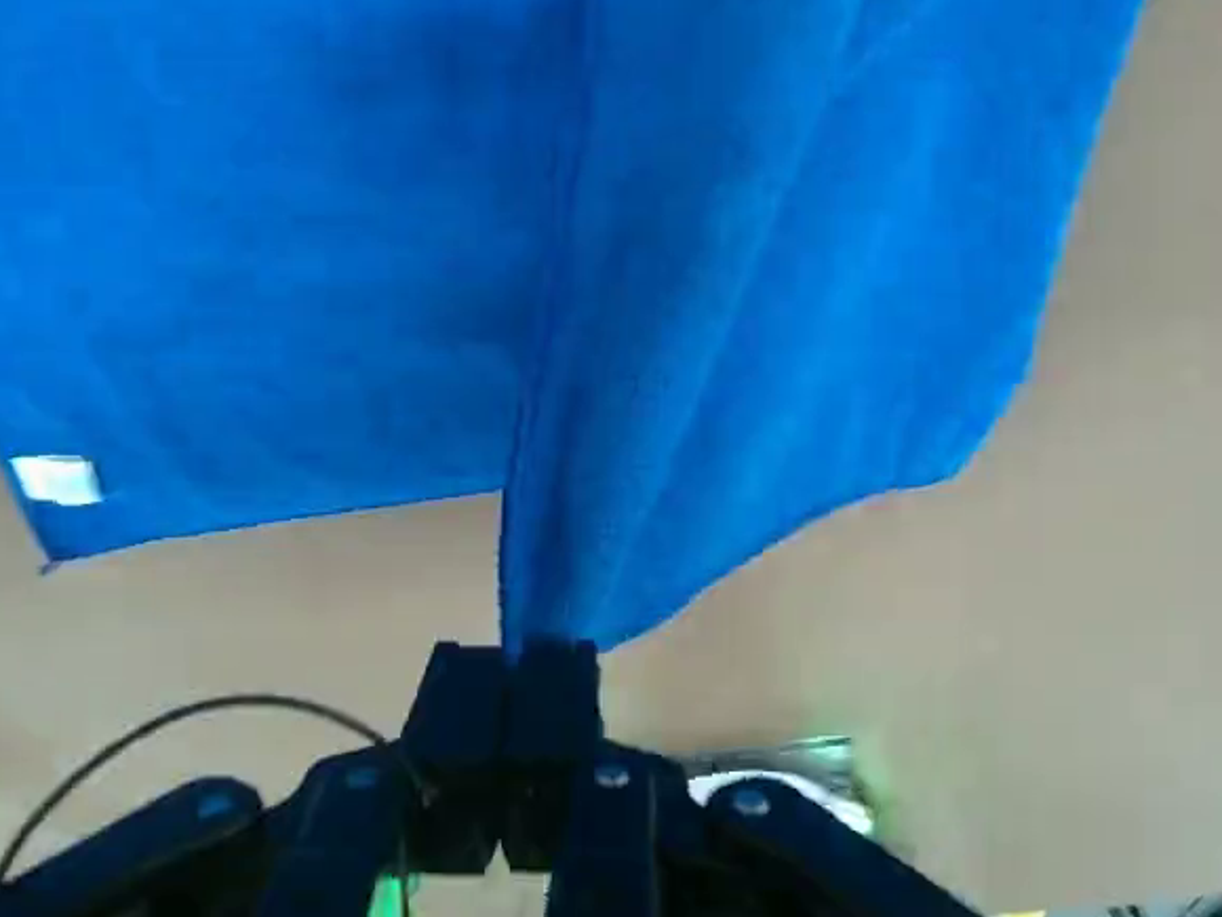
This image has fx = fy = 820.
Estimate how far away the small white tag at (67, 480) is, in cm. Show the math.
Real size ≈ 3.5 cm
Edges: (17, 480), (97, 480)
Size in pixels = 97 − 17 = 80 px
Distance from the camera = focal length × real size ÷ size in pixels = 820 × 3.5 ÷ 80 = 35.9 cm
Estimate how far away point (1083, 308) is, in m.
0.344
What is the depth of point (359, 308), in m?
0.325
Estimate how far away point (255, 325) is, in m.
0.326
